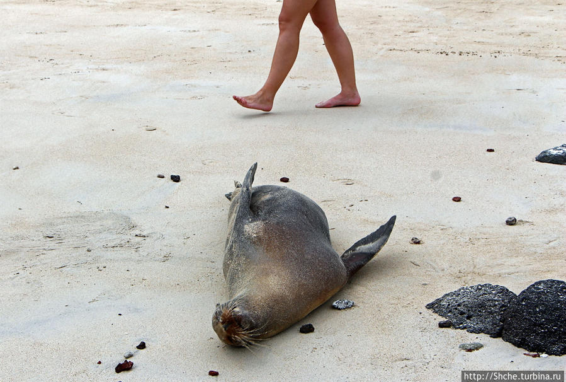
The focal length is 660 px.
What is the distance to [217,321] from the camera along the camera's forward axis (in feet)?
7.97

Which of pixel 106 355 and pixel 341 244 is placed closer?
pixel 106 355

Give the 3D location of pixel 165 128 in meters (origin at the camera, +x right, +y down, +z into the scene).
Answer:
(-0.93, -0.49, 5.21)

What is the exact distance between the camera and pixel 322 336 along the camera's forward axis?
103 inches

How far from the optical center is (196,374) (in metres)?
2.43

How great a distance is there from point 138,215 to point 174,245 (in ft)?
1.53

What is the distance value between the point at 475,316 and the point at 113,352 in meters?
1.44

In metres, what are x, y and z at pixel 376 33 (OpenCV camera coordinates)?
(1.21, -2.03, 8.46)

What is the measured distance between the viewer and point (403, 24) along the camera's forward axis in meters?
9.02

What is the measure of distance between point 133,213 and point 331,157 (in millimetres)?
1498

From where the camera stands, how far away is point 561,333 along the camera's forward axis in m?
2.37

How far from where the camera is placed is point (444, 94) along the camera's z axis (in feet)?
19.7

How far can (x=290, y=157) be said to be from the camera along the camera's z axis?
4641 millimetres

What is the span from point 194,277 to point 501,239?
1571 millimetres

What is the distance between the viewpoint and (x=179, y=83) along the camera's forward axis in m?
6.38

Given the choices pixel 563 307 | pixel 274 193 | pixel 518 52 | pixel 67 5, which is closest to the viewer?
pixel 563 307

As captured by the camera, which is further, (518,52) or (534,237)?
(518,52)

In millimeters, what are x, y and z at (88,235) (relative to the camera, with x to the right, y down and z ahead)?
(-1056, 241, 3570)

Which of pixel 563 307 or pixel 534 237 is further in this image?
pixel 534 237

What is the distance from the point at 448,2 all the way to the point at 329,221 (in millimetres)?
7866

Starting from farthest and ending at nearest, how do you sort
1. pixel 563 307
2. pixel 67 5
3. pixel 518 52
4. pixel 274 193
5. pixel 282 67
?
pixel 67 5
pixel 518 52
pixel 282 67
pixel 274 193
pixel 563 307

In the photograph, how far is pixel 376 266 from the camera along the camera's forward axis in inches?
126

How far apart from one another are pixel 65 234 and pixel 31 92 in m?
2.94
